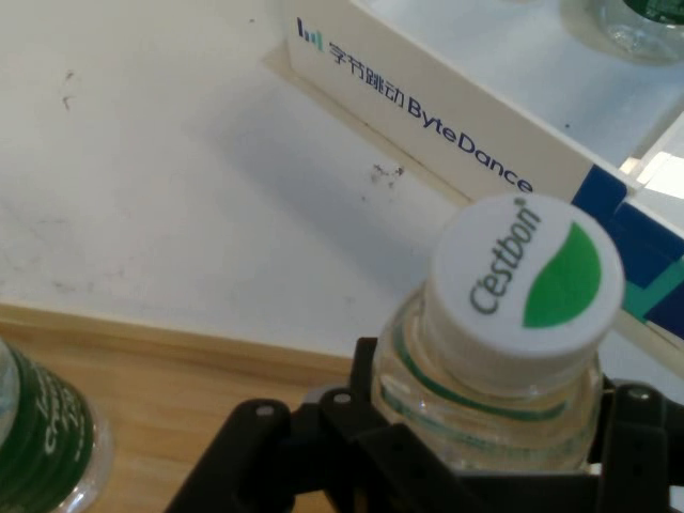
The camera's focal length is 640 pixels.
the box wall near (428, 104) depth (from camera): 0.312m
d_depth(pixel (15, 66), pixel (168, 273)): 0.061m
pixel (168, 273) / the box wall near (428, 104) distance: 0.157m
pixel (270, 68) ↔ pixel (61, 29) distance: 0.137m
